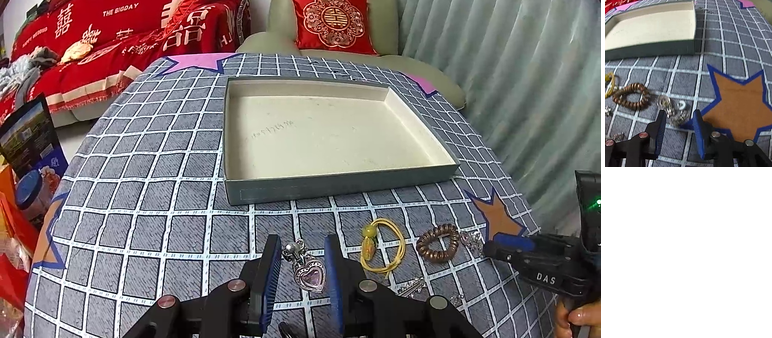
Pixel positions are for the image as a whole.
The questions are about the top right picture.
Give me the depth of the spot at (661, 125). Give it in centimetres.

8.8 cm.

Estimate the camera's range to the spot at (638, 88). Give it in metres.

It's 0.151 m away.

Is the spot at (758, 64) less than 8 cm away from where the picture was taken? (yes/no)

No.

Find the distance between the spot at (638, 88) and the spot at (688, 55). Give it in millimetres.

About 99 mm.

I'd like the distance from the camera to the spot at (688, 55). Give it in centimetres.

About 19.4 cm from the camera.

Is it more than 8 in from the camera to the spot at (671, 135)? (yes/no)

No.

